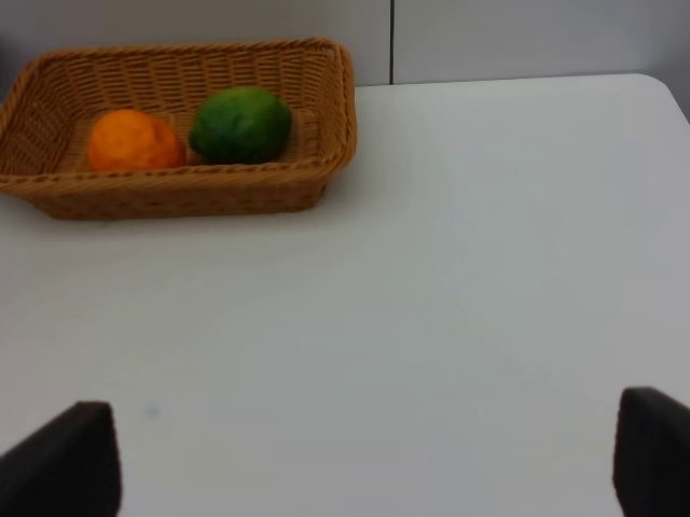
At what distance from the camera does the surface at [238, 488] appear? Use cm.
39.2
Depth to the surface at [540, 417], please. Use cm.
41.8
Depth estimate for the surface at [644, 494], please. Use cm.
10.9
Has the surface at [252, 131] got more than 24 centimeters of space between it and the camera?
Yes.
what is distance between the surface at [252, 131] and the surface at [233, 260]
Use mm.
110
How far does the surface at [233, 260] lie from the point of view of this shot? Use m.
0.520
